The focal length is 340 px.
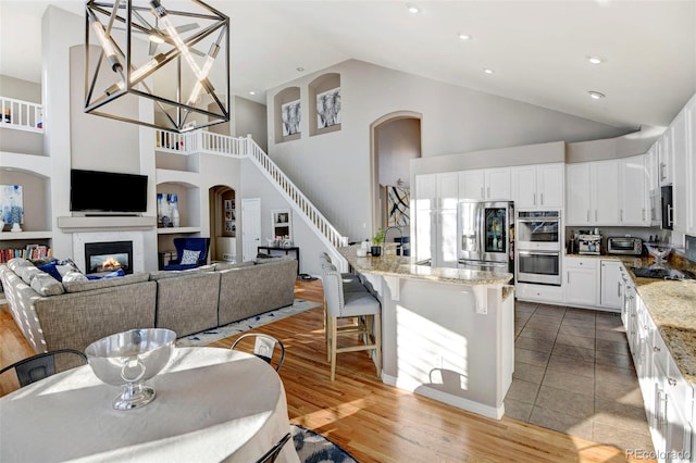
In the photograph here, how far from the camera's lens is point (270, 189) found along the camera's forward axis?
9.34 meters

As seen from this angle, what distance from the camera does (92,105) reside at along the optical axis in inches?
83.0

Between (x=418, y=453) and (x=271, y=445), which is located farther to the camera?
(x=418, y=453)

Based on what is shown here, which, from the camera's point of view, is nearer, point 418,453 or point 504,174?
point 418,453

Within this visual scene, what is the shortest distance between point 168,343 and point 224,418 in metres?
0.41

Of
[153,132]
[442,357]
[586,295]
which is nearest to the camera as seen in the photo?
[442,357]

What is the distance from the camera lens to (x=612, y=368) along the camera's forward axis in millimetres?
3209

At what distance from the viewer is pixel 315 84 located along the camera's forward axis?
9906 millimetres

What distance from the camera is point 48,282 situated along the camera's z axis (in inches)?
131

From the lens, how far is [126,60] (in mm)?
1773

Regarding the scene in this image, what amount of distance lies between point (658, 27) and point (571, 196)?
3.78 m

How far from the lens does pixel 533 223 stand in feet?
18.1

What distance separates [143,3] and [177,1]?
0.60m

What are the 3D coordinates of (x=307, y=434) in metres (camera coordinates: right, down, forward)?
(-0.28, 1.37, 2.32)

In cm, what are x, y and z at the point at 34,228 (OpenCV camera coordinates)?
(-642, -6, 702)

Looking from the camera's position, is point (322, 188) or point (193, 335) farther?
point (322, 188)

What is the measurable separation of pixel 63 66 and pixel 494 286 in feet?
28.3

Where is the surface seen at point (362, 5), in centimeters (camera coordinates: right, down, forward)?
(18, -272, 414)

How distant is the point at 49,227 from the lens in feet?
22.2

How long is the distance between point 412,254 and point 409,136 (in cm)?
570

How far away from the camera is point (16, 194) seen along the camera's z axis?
681 centimetres

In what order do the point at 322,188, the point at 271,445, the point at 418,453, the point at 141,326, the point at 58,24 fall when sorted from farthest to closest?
the point at 322,188, the point at 58,24, the point at 141,326, the point at 418,453, the point at 271,445

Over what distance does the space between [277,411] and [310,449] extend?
43.6 inches
